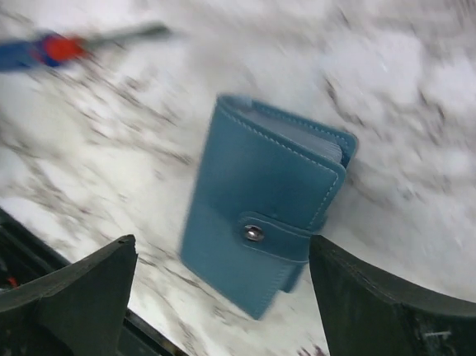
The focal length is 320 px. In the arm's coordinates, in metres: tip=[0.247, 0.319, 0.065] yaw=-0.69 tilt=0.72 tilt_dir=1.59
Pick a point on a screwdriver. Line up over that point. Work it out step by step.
Screwdriver: pixel (53, 49)
Where the gripper would land: (239, 229)
Gap right in the image ≈ -0.142 m
Gap up in the image ≈ 0.093 m
Image right, in the arm's axes = (cos(yaw), sin(yaw)) = (cos(-0.69), sin(-0.69)) = (0.771, -0.637)
Image up, in the arm's axes = (-sin(yaw), cos(yaw)) = (0.637, 0.771)
Move = gap right × image right + gap up × image up = -0.142 × (0.771, -0.637) + 0.093 × (0.637, 0.771) = (-0.050, 0.162) m
Target = tip + move = (0.247, 0.319) + (-0.050, 0.162) = (0.197, 0.481) m
Distance to move = √((-0.050)² + 0.162²) = 0.170 m
Lined up before moving (within 0.02 m)? 0.170 ≥ 0.02, so no
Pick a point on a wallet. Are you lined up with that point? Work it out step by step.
Wallet: pixel (270, 176)
Where the gripper would land: (239, 229)
Gap right in the image ≈ 0.015 m
Gap up in the image ≈ 0.028 m
Image right, in the arm's axes = (cos(yaw), sin(yaw)) = (cos(-0.69), sin(-0.69)) = (0.771, -0.637)
Image up, in the arm's axes = (-sin(yaw), cos(yaw)) = (0.637, 0.771)
Move = gap right × image right + gap up × image up = 0.015 × (0.771, -0.637) + 0.028 × (0.637, 0.771) = (0.029, 0.012) m
Target = tip + move = (0.247, 0.319) + (0.029, 0.012) = (0.276, 0.331) m
Distance to move = √(0.029² + 0.012²) = 0.031 m
Lined up (within 0.02 m)? 0.031 ≥ 0.02, so no
